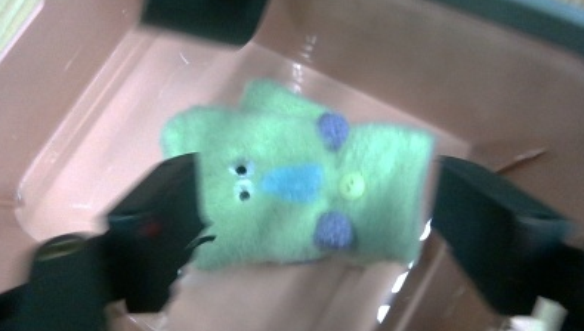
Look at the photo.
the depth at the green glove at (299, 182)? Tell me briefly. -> Maybe 131 millimeters.
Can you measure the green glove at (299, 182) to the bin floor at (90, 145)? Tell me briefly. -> 151 millimeters
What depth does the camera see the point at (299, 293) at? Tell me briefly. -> I'd say 161 millimeters.
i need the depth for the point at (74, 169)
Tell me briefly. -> That's 199 millimeters.
